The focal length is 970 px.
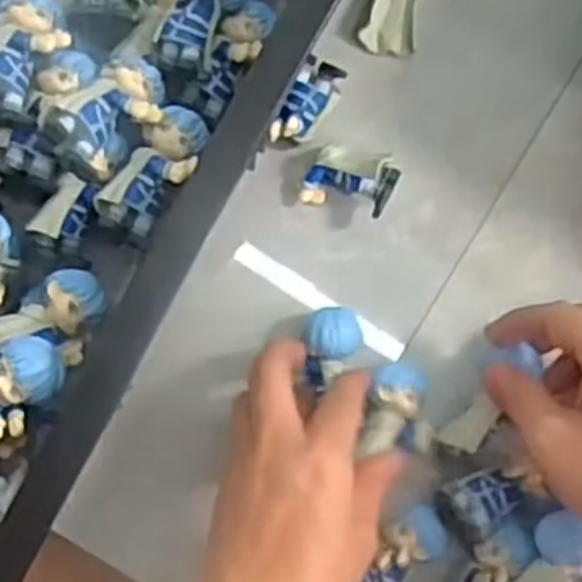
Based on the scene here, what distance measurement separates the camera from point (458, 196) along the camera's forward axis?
48.0cm

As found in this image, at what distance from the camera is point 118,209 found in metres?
0.409

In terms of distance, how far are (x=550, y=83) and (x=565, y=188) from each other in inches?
2.07

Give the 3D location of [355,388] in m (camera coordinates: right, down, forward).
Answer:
(0.029, 0.043, 0.427)

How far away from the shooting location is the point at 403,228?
475 mm

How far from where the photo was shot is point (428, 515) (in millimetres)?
439

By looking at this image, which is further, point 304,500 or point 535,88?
point 535,88

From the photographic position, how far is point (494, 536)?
1.449ft

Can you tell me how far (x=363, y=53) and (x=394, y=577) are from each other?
0.250 m

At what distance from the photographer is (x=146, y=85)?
416 mm

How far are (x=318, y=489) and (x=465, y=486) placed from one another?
10.1 cm

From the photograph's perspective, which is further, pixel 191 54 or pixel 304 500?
pixel 191 54

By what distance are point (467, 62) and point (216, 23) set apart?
0.419ft

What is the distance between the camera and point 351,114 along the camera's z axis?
1.568ft

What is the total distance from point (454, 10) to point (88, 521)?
30.7 cm

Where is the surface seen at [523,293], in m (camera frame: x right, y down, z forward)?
(0.114, 0.002, 0.473)

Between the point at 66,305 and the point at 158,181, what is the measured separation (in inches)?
2.55

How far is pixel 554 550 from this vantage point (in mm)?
422

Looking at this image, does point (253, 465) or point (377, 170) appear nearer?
point (253, 465)

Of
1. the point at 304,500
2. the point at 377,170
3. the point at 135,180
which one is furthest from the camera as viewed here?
the point at 377,170

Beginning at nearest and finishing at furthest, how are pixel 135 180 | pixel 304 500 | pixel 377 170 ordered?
1. pixel 304 500
2. pixel 135 180
3. pixel 377 170

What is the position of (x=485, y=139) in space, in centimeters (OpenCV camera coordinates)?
(9.7, -7.5, 48.4)

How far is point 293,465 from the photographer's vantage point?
37.1cm
